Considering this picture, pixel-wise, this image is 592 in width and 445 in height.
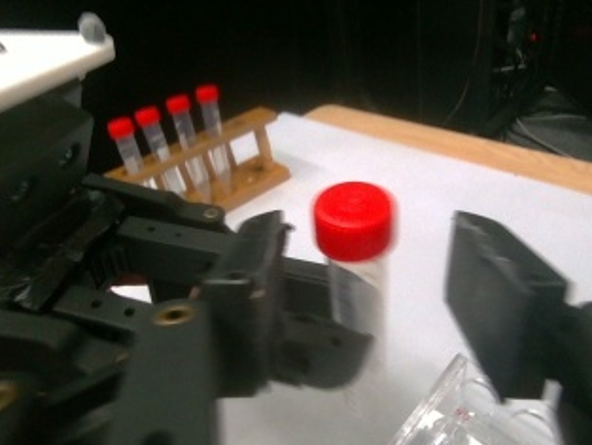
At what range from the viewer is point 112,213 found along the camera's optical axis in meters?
0.152

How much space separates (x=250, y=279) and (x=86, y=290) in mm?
74

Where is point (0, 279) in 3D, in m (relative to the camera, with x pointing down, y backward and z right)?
(0.016, -0.121, -0.082)

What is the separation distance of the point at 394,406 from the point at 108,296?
19.7 cm

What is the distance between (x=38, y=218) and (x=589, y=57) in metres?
1.861

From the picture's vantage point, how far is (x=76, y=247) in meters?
0.137

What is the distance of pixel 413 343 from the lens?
0.285 m

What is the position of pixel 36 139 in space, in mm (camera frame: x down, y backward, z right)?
(-25, -127, -76)

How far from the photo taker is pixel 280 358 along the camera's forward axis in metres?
0.119

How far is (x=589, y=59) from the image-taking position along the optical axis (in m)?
1.443

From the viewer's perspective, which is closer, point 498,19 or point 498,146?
point 498,146

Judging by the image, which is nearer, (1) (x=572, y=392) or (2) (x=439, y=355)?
(1) (x=572, y=392)

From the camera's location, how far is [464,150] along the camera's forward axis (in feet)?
1.709

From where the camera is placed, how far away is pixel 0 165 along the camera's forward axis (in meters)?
0.116

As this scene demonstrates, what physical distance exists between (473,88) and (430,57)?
0.199 meters

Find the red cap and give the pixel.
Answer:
(354,220)

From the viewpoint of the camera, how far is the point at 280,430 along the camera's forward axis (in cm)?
25.6

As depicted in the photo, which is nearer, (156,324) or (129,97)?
(156,324)
